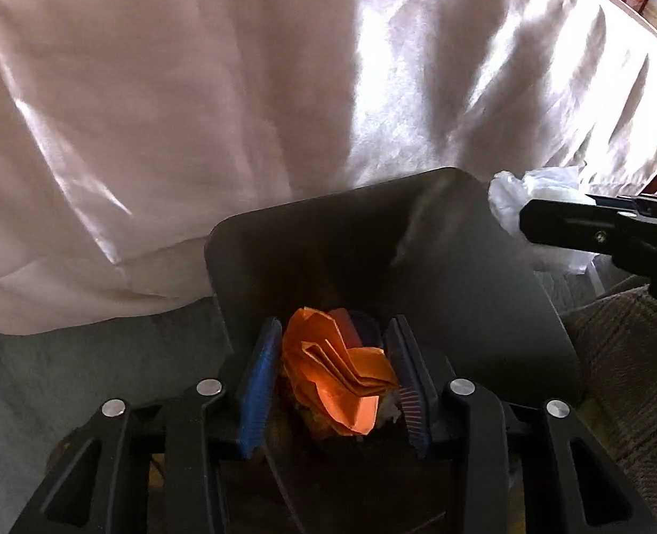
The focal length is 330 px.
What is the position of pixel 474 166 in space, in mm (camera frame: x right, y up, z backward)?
(107, 73, -216)

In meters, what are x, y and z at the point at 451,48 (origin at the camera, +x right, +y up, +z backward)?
(0.059, 0.105, -0.125)

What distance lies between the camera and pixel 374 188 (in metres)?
0.207

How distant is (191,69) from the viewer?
109 millimetres

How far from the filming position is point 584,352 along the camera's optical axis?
185 mm

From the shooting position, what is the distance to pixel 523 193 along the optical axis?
120 mm

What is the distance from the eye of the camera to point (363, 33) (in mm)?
112

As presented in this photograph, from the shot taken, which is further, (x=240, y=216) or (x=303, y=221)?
(x=303, y=221)

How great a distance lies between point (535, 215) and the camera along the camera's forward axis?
0.110m

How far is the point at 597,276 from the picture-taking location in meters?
0.470

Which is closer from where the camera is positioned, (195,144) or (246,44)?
(246,44)

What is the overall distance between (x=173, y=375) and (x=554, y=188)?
0.375 meters

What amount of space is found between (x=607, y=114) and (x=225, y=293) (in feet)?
0.987

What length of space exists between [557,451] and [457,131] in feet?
0.614

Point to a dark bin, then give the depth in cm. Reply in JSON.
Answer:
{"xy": [391, 241], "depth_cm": 28.2}

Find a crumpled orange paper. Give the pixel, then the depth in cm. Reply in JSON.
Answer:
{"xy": [337, 380], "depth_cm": 10.3}

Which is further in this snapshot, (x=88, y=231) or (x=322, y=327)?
(x=88, y=231)

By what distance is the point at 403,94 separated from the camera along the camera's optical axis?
0.150 m

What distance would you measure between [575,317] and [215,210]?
0.933ft
